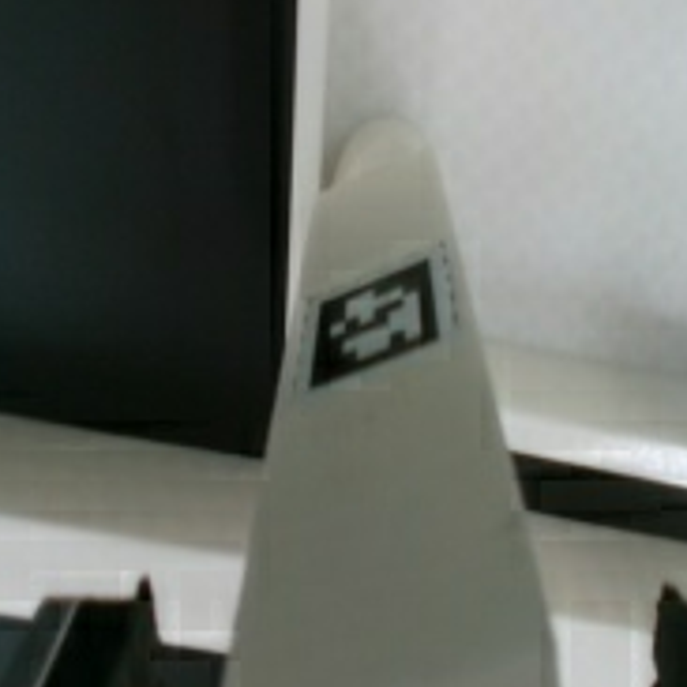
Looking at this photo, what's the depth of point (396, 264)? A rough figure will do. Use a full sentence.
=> The distance between the lens and point (396, 264) is 11 centimeters.
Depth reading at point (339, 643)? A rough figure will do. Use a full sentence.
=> Point (339, 643) appears at a camera distance of 6 centimeters.
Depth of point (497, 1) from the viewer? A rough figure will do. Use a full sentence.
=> In this image, the depth of point (497, 1) is roughly 16 centimeters.
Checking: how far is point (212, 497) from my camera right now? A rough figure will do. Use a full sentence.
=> Looking through the camera, point (212, 497) is about 19 centimeters away.
